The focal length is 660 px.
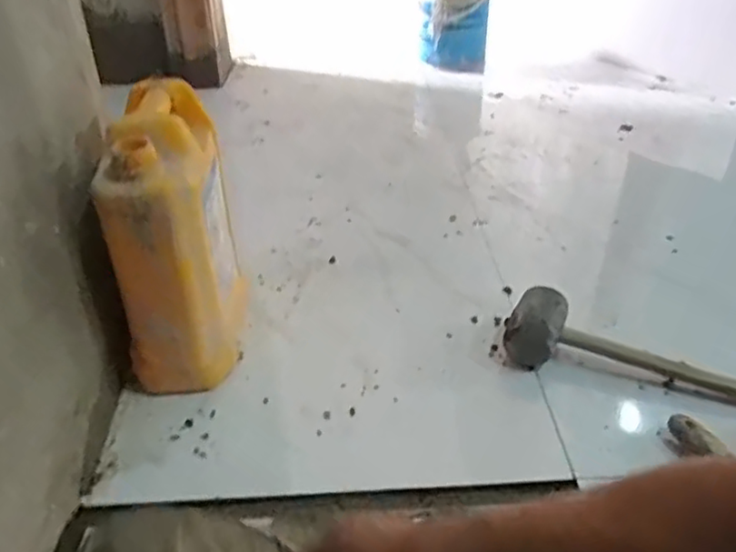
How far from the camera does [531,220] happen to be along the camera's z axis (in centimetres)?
106.4

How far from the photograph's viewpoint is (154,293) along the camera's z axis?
2.240 ft

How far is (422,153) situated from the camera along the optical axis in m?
1.322

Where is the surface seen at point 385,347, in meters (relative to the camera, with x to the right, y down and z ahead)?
(0.022, 0.088, 0.810)

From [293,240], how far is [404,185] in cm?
22.6

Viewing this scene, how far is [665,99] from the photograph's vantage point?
1506 mm

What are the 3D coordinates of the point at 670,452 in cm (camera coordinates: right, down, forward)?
(30.8, 18.0, 67.5)

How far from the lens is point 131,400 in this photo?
2.425 feet

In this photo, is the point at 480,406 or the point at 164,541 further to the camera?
the point at 480,406

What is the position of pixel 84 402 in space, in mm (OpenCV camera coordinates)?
(-275, 122, 642)

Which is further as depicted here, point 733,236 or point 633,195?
point 633,195

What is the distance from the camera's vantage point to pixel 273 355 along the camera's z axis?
0.799 meters

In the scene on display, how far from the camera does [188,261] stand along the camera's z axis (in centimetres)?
67.5

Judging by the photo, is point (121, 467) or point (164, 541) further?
point (121, 467)

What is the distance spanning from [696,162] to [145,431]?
1.278 meters

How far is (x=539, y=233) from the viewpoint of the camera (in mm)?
1047

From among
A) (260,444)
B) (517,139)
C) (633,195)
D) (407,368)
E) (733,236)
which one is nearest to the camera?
(260,444)

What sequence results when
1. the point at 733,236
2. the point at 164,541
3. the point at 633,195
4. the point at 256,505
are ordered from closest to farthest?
the point at 164,541, the point at 256,505, the point at 733,236, the point at 633,195

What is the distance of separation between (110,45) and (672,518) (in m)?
1.757

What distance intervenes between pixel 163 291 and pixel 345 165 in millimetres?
599

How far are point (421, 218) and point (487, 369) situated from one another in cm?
34.5

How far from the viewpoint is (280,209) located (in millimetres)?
1165

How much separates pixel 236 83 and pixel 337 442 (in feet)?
4.082
